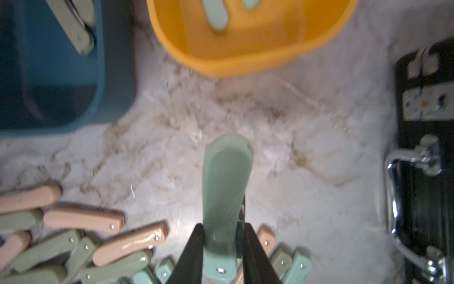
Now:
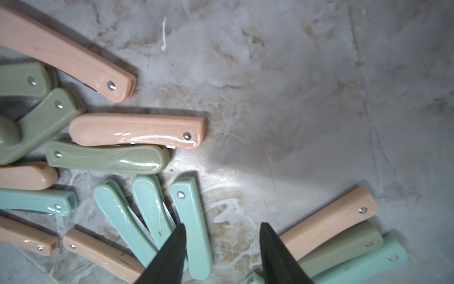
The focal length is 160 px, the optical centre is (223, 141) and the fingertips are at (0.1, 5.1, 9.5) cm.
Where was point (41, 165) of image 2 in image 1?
out of view
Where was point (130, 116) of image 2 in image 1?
[124, 238]
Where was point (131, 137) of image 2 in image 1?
[127, 250]
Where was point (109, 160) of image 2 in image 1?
[118, 269]
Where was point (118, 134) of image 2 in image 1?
[120, 250]
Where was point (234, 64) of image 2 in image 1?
[170, 191]
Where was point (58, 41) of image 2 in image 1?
[82, 215]
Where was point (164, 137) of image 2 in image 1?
[144, 243]
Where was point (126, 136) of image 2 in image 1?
[124, 250]
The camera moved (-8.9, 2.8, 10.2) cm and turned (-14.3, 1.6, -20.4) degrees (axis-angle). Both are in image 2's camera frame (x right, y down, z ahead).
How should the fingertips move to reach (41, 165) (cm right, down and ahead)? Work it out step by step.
In image 1: out of view, so can't triangulate
Estimated depth ≈ 13.0 cm
Right of the camera = (x - centre x) · depth / focal length = (41 - 223) · 13.0 / 160 = -14.8 cm
Down from the camera = (y - centre y) · depth / focal length = (165 - 141) · 13.0 / 160 = 1.9 cm
Offset = (right, down, depth) - fingertips = (-14.8, 1.9, 13.0) - (0.1, 5.1, 9.5) = (-14.9, -3.2, 3.5) cm
Would the fingertips close on that exact spot? no
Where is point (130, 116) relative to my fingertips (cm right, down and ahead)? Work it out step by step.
In image 1: (124, 238)
Lens distortion: small, but non-square pixels can throw off triangulation
Estimated depth ≈ 11.0 cm
Right of the camera = (x - centre x) · depth / focal length = (130 - 223) · 11.0 / 160 = -6.4 cm
Down from the camera = (y - centre y) · depth / focal length = (116 - 141) · 11.0 / 160 = -1.7 cm
Offset = (right, down, depth) - fingertips = (-6.4, -1.7, 11.0) - (0.1, 5.1, 9.5) = (-6.5, -6.8, 1.5) cm
Would the fingertips close on that exact spot? no
